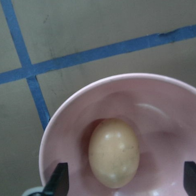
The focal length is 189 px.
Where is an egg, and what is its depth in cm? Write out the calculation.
Location: (113, 152)
Endpoints: (88, 153), (139, 153)
Apparent size = 139 - 88 = 51 px
Real size: about 4.3 cm
Depth = focal length * real size / apparent size = 189 * 4.3 / 51 = 15.9 cm
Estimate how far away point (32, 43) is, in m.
0.17
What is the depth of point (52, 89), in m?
0.18
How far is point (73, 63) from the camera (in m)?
0.17
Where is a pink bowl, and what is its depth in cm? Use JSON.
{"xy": [174, 115], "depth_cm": 15.5}
